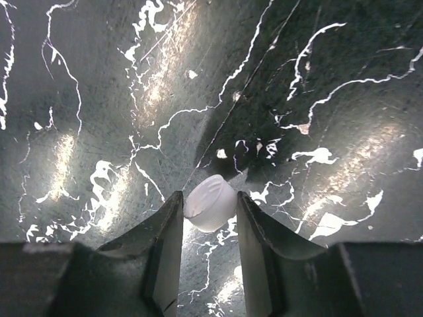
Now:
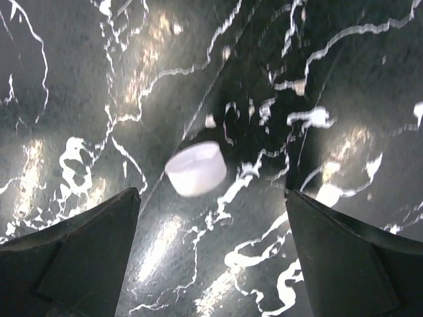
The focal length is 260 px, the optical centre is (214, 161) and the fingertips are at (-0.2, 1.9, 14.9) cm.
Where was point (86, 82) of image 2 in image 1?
[113, 116]
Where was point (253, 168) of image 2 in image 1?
[260, 194]
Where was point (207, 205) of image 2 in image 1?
[218, 224]
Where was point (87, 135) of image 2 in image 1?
[114, 158]
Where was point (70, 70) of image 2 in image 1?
[100, 105]
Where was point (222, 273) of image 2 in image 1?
[232, 283]
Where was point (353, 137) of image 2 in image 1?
[354, 174]
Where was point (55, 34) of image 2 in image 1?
[88, 75]
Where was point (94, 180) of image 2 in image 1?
[120, 196]
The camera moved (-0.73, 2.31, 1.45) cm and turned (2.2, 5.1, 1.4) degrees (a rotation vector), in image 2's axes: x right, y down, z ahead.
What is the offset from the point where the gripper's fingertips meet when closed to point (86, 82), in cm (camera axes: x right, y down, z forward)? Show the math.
Same point in image 1: (113, 116)
Lens distortion: small
Without the rotation = (113, 116) rotated by (-2.2, -5.1, -1.4) degrees = (85, 127)
Disparity in y = 127 − 82 = 45 px
Pixels from centre = 127 − 161 = -34 px
Depth = (focal length × move down − pixels from centre × move ahead) / disparity = (260 × 2.31 − (-34) × 1.45) / 45 = (600.6 − (-49.3)) / 45 = 649.9 / 45 = 14.4 cm
Right of the camera = (x − centre x) × depth / focal length = (86 − 214) × 14.4 / 260 = -7.1 cm
Down from the camera = (y − centre y) × depth / focal length = (82 − 161) × 14.4 / 260 = -4.4 cm
Offset = (right, down, depth) − fingertips = (-7.1, -4.4, 14.4) − (-0.2, 1.9, 14.9) = (-6.9, -6.3, -0.5) cm
Between the fingers? no
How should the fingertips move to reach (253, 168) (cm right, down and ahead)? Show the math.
Same point in image 1: (260, 194)
Lens distortion: small
Without the rotation = (260, 194) rotated by (-2.2, -5.1, -1.4) degrees = (238, 203)
Disparity in y = 203 − 168 = 35 px
Pixels from centre = 203 − 161 = 42 px
Depth = (focal length × move down − pixels from centre × move ahead) / disparity = (260 × 2.31 − 42 × 1.45) / 35 = (600.6 − 60.9) / 35 = 539.7 / 35 = 15.4 cm
Right of the camera = (x − centre x) × depth / focal length = (253 − 214) × 15.4 / 260 = 2.3 cm
Down from the camera = (y − centre y) × depth / focal length = (168 − 161) × 15.4 / 260 = 0.4 cm
Offset = (right, down, depth) − fingertips = (2.3, 0.4, 15.4) − (-0.2, 1.9, 14.9) = (2.5, -1.5, 0.5) cm
Between the fingers? maybe
